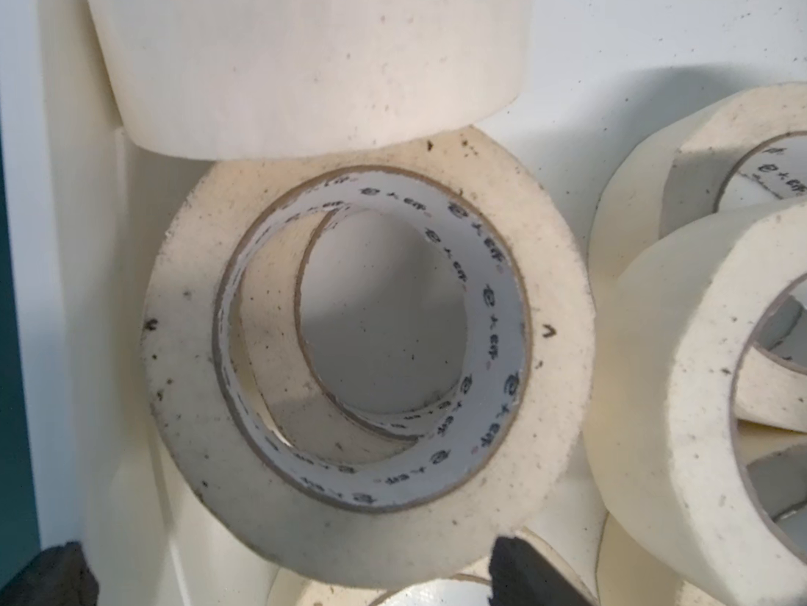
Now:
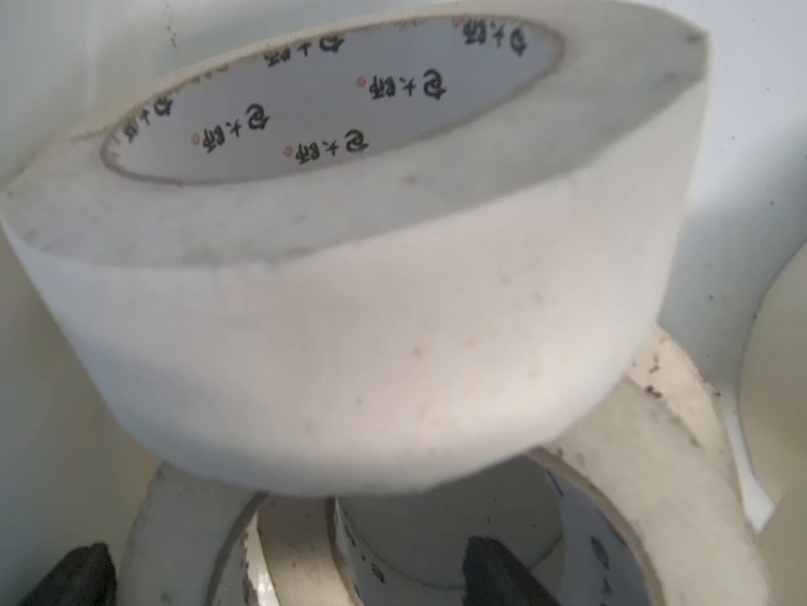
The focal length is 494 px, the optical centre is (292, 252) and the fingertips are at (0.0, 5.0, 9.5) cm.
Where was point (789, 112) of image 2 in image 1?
[614, 69]
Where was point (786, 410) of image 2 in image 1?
[616, 258]
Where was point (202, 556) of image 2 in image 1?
[216, 262]
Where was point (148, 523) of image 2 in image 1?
[175, 239]
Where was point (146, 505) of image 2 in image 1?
[174, 226]
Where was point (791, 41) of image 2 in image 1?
[613, 20]
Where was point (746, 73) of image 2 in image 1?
[586, 40]
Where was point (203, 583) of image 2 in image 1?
[216, 283]
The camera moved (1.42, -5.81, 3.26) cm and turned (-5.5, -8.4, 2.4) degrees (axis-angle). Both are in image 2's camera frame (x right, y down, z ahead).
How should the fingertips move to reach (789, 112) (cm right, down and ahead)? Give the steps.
In image 1: (614, 69)
Lens distortion: small
Corrected for the turn = (614, 69) rotated by (5.5, 8.4, -2.4) degrees = (737, -31)
Parallax in y = -31 - 112 = -143 px
Pixels from centre = -31 - 252 = -283 px
Depth = (focal length * move down - pixels from centre * move ahead) / parallax = (494 * (-5.81) - (-283) * 3.26) / (-143) = (-2870.14 - (-922.58)) / (-143) = -1947.56 / (-143) = 13.6 cm
Right of the camera ~ 13.7 cm
Down from the camera ~ -3.6 cm
From the fingertips = (right, down, depth) - fingertips = (13.7, -3.6, 13.6) - (0.0, 5.0, 9.5) = (13.7, -8.6, 4.1) cm
Between the fingers? no
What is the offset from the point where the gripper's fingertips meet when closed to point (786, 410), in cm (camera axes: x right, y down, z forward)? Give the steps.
In image 1: (616, 258)
Lens distortion: small
Corrected for the turn = (616, 258) rotated by (5.5, 8.4, -2.4) degrees = (733, 191)
Parallax in y = 191 - 410 = -219 px
Pixels from centre = 191 - 252 = -61 px
Depth = (focal length * move down - pixels from centre * move ahead) / parallax = (494 * (-5.81) - (-61) * 3.26) / (-219) = (-2870.14 - (-198.86)) / (-219) = -2671.28 / (-219) = 12.2 cm
Right of the camera ~ 12.3 cm
Down from the camera ~ 3.6 cm
From the fingertips = (right, down, depth) - fingertips = (12.3, 3.6, 12.2) - (0.0, 5.0, 9.5) = (12.3, -1.4, 2.7) cm
Between the fingers? no
